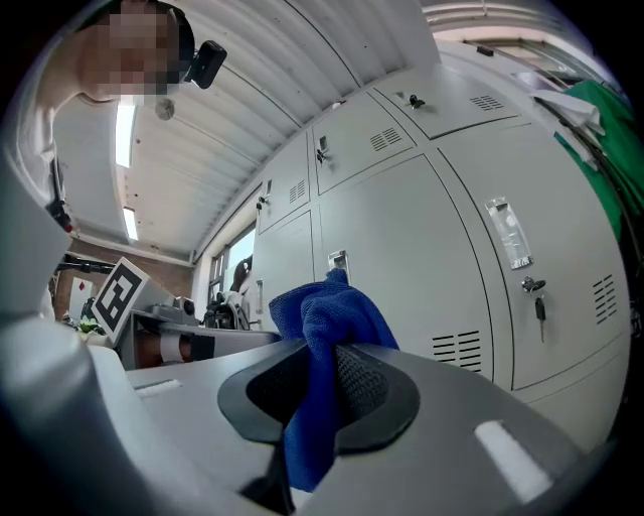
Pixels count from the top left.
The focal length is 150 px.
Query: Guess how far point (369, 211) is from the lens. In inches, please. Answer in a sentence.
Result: Point (369, 211) has a depth from the camera of 11 inches.
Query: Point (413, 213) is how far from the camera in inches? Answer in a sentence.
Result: Point (413, 213) appears at a camera distance of 9 inches.
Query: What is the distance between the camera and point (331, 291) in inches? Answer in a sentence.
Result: The distance from the camera to point (331, 291) is 5 inches.
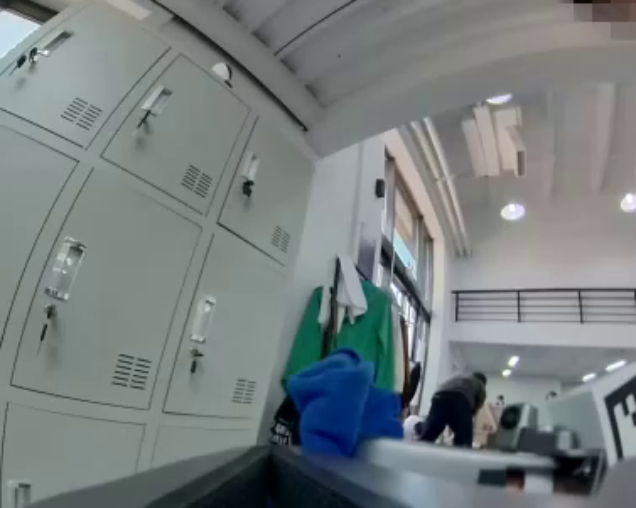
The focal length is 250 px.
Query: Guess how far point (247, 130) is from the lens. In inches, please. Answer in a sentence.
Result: Point (247, 130) has a depth from the camera of 29 inches.
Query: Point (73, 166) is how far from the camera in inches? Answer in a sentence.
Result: Point (73, 166) appears at a camera distance of 14 inches.
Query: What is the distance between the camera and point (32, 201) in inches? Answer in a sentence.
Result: The distance from the camera to point (32, 201) is 11 inches.
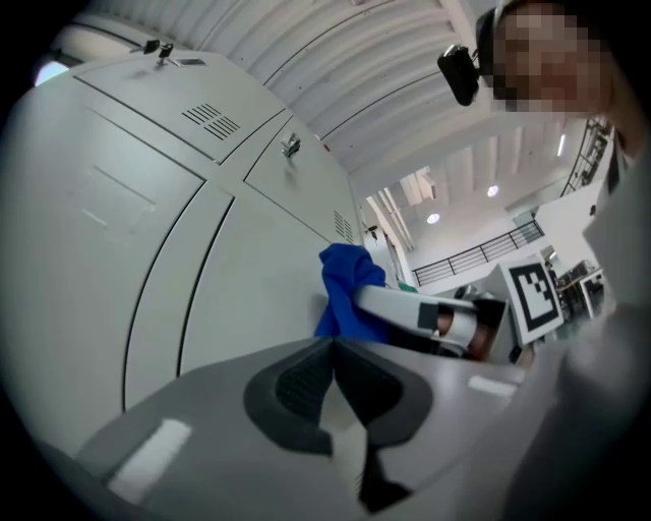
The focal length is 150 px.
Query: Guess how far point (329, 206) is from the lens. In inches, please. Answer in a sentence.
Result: Point (329, 206) has a depth from the camera of 12 inches.
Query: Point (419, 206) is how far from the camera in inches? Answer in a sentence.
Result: Point (419, 206) appears at a camera distance of 182 inches.
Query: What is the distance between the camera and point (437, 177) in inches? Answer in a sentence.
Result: The distance from the camera to point (437, 177) is 144 inches.
